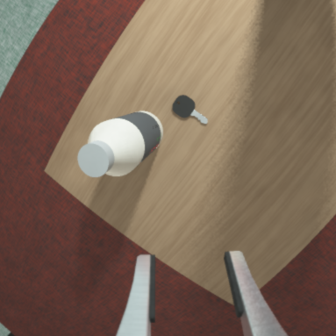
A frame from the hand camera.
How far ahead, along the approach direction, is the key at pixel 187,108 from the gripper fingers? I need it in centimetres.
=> 26.2 cm
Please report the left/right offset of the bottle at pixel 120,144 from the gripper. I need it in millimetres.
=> left by 50 mm
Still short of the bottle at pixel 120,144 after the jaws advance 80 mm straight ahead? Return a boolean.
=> true
